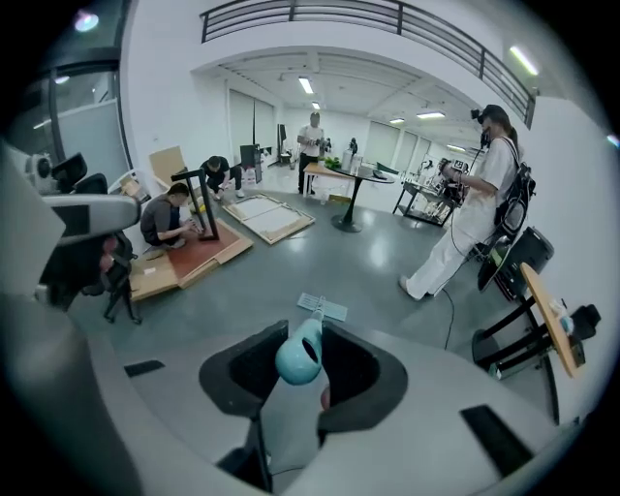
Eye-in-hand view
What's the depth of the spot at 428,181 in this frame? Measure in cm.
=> 504.7 cm.
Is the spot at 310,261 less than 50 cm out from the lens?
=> No.
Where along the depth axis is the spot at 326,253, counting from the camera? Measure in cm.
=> 142.2 cm.
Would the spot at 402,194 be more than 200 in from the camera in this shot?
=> No.
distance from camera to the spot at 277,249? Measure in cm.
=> 139.3 cm.
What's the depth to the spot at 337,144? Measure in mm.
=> 5569 mm.
